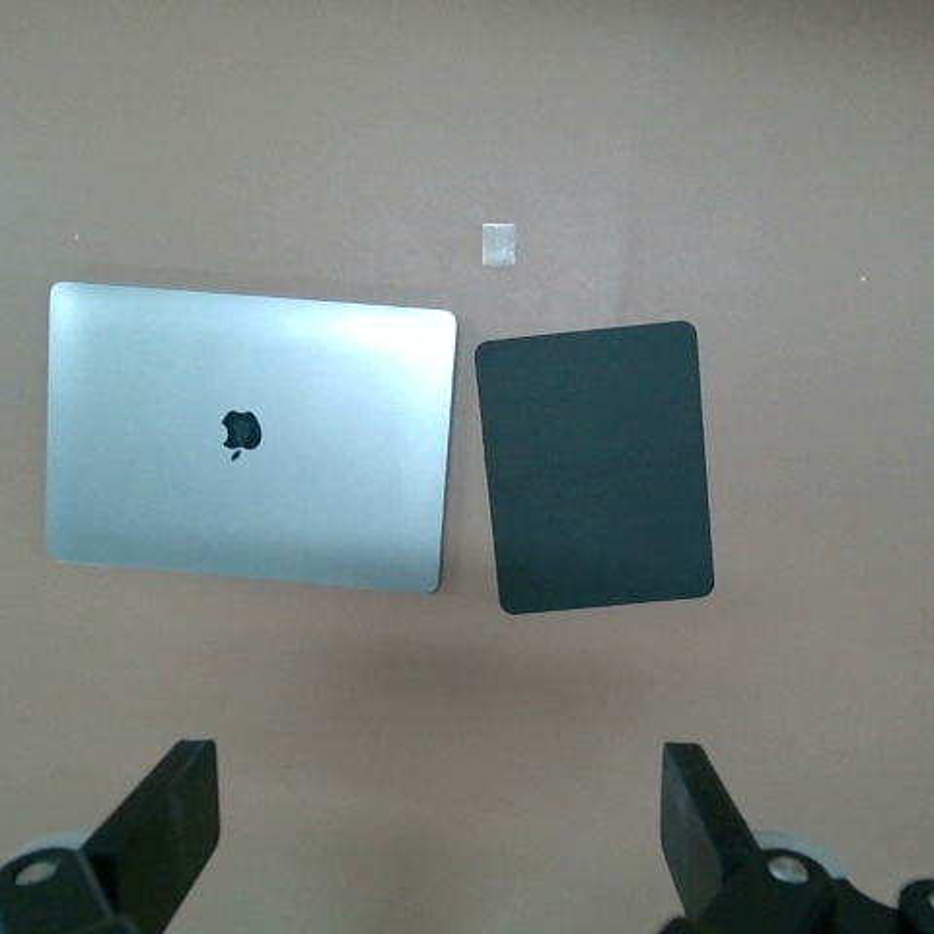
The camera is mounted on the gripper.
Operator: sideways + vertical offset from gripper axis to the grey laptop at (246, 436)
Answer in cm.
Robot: Left 17.1 cm / up 5.6 cm
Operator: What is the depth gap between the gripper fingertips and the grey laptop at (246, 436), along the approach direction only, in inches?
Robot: 15.8 in
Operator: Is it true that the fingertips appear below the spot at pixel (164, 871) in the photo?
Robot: No
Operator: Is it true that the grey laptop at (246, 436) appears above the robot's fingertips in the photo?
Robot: Yes
